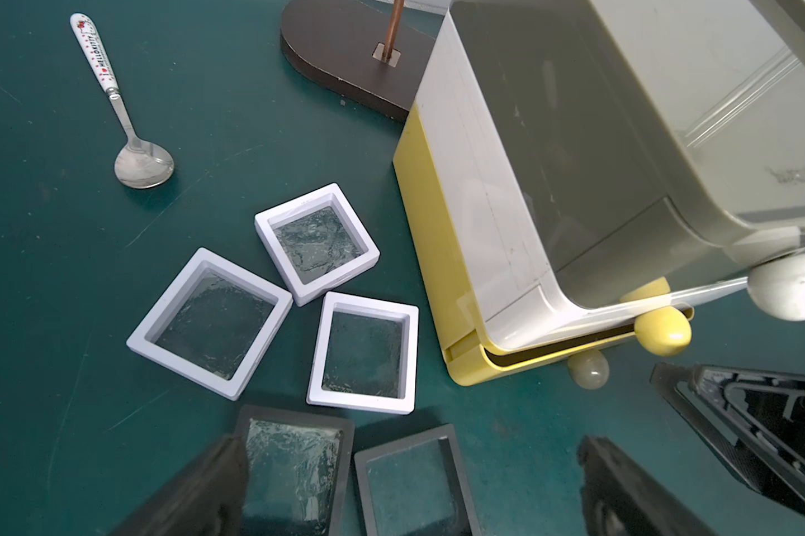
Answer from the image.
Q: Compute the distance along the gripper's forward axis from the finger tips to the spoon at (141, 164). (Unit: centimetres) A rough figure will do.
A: 20 cm.
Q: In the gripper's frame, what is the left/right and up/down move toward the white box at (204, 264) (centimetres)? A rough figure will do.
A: Left by 14 cm and down by 3 cm.
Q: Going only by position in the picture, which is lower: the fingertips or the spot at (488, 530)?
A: The spot at (488, 530).
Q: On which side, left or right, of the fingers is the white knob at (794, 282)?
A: Right.
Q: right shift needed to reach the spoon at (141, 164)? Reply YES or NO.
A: NO.
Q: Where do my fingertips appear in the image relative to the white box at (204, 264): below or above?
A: Below.
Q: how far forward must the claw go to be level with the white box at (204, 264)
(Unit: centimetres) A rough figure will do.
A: 16 cm.
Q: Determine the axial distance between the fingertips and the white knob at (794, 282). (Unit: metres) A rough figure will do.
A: 0.08 m.
